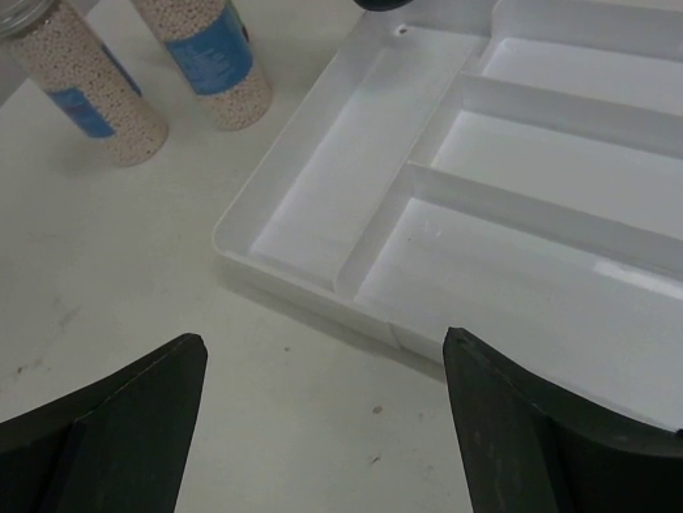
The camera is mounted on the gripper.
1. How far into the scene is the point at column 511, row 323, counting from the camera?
11.5 in
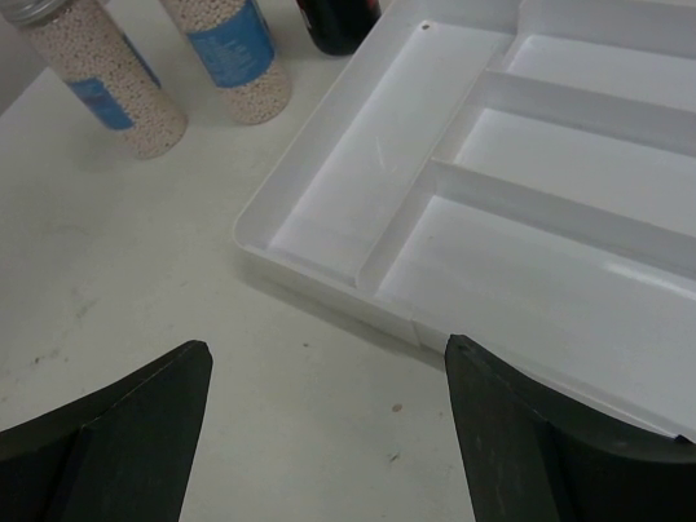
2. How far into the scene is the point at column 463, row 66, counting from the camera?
15.6 in
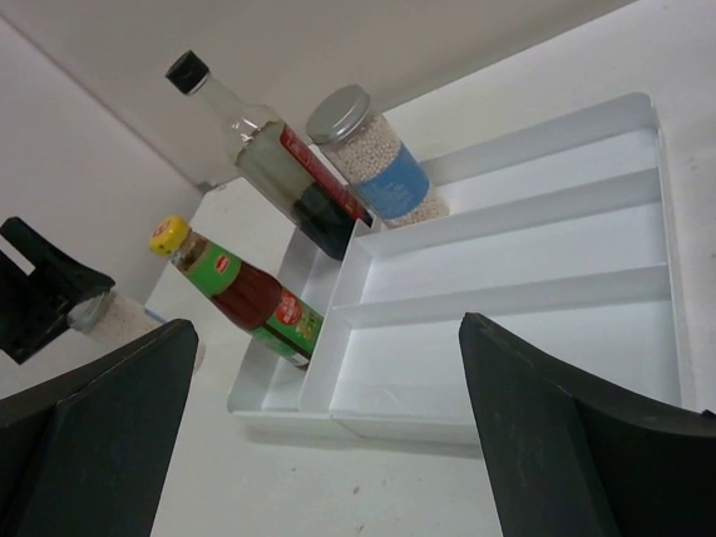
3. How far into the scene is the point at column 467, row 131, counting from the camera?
21.3 in
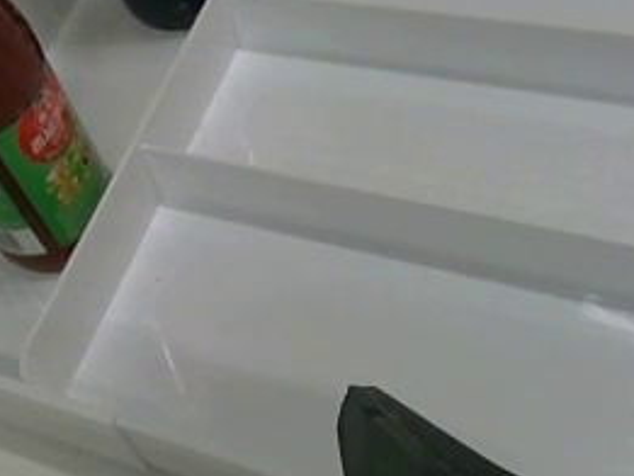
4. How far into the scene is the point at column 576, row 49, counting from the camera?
14.0 in
